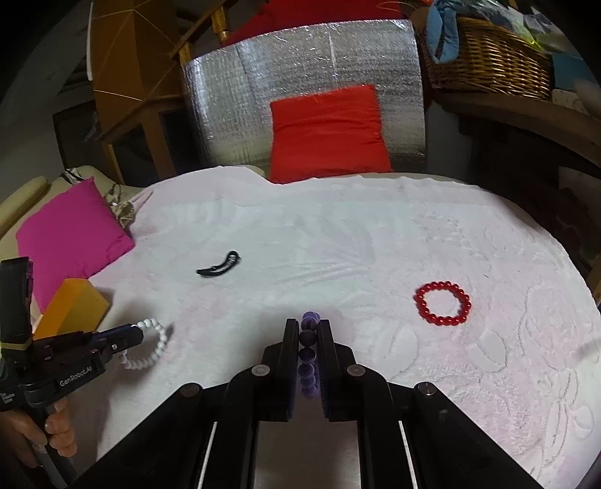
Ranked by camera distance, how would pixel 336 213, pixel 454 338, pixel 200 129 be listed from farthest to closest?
pixel 200 129, pixel 336 213, pixel 454 338

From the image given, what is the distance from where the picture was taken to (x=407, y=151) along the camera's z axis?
80.2 cm

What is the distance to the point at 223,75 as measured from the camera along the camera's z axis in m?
0.70

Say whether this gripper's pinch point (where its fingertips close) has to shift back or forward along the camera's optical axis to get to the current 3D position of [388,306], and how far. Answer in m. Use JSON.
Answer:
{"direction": "forward", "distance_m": 0.093}

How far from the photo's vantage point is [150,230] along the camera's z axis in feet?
1.91

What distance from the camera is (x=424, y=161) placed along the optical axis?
81.3 cm

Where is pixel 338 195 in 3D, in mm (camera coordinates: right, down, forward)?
(71, -145, 462)

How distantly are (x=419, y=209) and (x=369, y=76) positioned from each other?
66.9 centimetres

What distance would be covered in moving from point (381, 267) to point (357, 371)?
210 mm

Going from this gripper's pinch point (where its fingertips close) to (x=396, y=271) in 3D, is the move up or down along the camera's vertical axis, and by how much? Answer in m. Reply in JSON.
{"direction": "up", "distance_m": 0.029}

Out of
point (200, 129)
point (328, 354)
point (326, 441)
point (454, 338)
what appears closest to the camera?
point (328, 354)

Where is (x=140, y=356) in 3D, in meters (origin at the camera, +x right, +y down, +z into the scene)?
(-0.206, 0.114, 0.220)

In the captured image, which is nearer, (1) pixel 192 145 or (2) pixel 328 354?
(2) pixel 328 354

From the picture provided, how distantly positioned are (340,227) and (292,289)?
0.486ft

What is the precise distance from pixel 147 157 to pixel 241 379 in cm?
111.5

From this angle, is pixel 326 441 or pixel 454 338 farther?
pixel 454 338

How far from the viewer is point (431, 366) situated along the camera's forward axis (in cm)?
16.5

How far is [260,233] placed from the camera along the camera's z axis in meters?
0.39

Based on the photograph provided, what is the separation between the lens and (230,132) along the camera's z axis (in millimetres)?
892

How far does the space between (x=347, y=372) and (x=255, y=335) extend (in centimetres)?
16.6

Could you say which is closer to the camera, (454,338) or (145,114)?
(454,338)

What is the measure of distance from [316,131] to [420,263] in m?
0.64

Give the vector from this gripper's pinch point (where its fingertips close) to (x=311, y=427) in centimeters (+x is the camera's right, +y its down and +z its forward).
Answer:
(0.4, 8.7, 1.5)

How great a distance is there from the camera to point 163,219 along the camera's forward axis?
0.57 m

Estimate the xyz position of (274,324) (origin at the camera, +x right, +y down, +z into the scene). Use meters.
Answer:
(-0.030, 0.061, 0.230)

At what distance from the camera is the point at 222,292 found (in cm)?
28.2

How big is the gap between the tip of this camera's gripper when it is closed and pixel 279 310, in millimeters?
118
